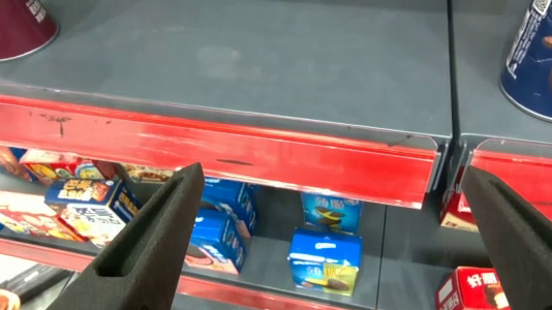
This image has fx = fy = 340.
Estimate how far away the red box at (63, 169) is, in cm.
61.1
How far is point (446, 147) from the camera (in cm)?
19.6
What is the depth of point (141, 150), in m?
0.241
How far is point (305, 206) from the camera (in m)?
0.552
